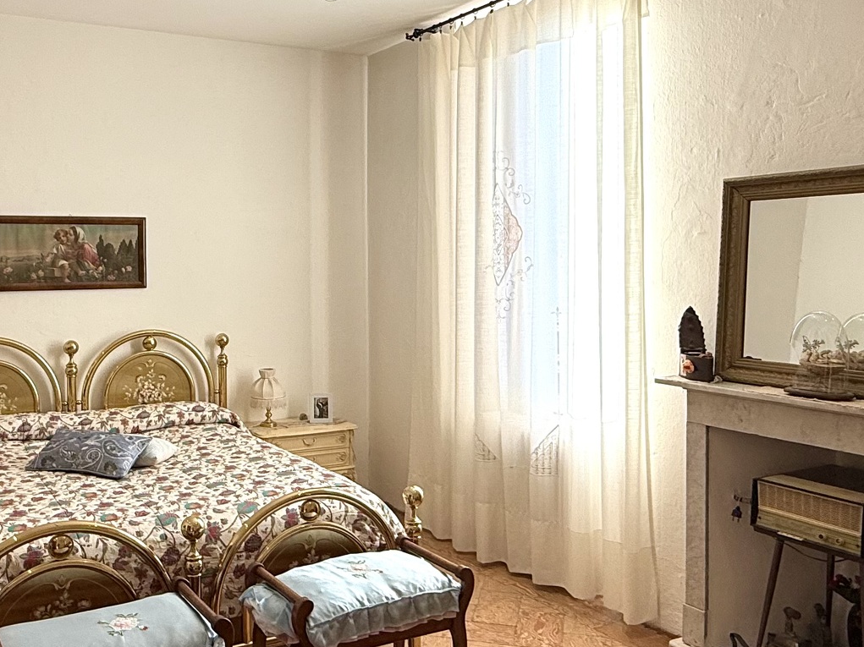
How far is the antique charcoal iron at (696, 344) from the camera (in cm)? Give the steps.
Edge pixels: (691, 307), (699, 380)
Actual size parallel to the image plane: about 27.7 cm
Size in the image = sqrt((699 - 691)^2 + (380 - 307)^2) = 73 px
Focal length: about 880 px
Depth = focal length * actual size / size in the image = 880 * 27.7 / 73 = 333.9 cm
